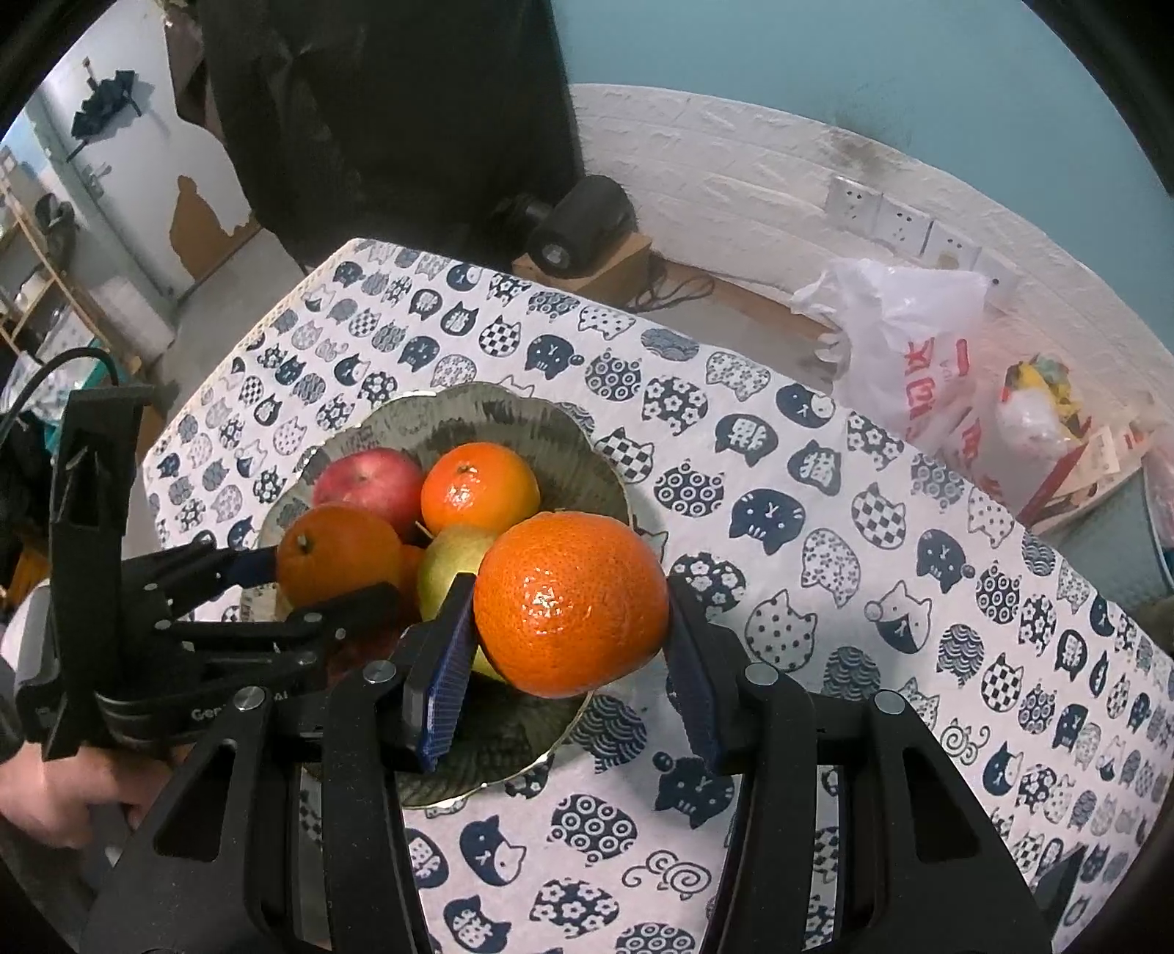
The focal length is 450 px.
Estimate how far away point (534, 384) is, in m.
0.326
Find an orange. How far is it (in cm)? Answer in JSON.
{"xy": [569, 594], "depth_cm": 9.3}
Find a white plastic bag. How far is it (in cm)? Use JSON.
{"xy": [902, 323], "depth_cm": 45.6}
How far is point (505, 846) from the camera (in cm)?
16.5
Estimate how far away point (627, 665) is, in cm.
9.4
